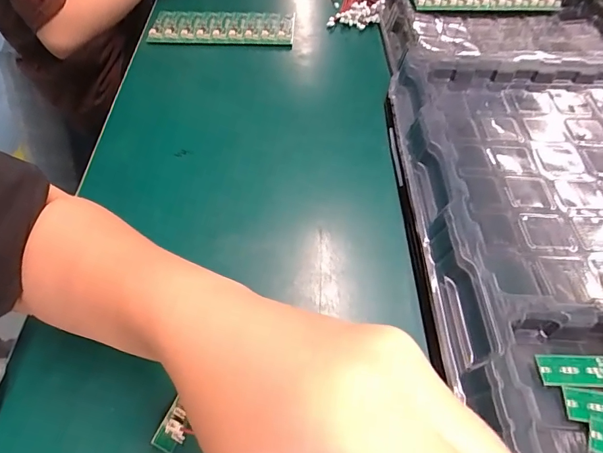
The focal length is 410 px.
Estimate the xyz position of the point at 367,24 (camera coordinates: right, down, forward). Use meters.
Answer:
(0.089, -0.278, 0.563)

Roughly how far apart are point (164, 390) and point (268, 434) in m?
0.187

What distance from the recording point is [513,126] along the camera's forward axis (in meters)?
0.401

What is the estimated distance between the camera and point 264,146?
19.69 inches

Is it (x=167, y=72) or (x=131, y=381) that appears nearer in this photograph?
(x=131, y=381)

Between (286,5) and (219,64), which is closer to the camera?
(219,64)

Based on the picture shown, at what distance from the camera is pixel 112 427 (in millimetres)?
257

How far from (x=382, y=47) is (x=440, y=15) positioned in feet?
0.383

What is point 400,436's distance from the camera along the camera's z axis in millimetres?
97

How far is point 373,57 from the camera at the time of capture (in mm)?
538

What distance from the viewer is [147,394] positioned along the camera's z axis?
26.3 cm

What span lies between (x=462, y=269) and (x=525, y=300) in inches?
1.53

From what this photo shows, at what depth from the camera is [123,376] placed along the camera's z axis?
271 millimetres

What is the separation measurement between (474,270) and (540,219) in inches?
3.83

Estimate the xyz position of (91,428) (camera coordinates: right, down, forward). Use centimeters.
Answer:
(-13.6, 13.0, 25.7)

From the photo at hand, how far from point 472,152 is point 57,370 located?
0.370 metres

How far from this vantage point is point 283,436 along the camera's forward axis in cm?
10.1

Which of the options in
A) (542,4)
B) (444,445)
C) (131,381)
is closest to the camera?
(444,445)

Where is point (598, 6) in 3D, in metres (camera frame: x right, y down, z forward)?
(0.395, -0.297, 0.579)

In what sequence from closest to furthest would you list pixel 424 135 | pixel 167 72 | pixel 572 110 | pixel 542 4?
pixel 424 135, pixel 572 110, pixel 167 72, pixel 542 4

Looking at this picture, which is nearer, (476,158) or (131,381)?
(131,381)

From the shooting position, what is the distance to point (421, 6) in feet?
1.888
